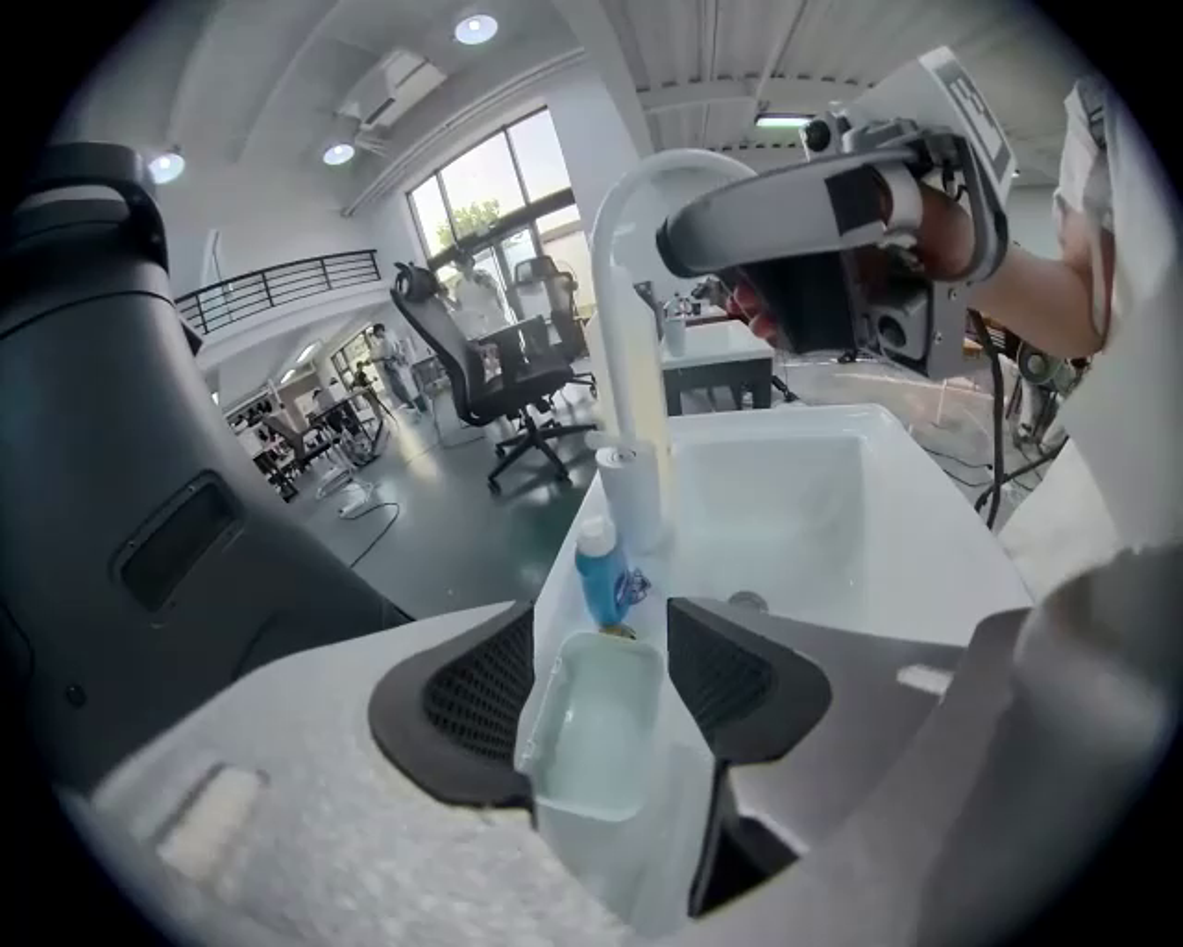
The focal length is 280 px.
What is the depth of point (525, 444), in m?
1.446
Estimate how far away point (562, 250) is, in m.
3.850
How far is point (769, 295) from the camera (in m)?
0.103
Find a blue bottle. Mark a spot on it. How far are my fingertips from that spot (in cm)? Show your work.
Where the fingertips would meet: pixel (613, 594), depth ≈ 11.0 cm
Blue bottle: pixel (601, 563), depth ≈ 18.2 cm
Forward = object depth - fingertip depth = 18.2 - 11.0 = 7.2 cm
Right of the fingertips ≈ -0.3 cm
Down from the fingertips ≈ 1.2 cm
Straight-line distance = √(forward² + right² + down²) = √(7.2² + (-0.3)² + 1.2²) = 7.3 cm
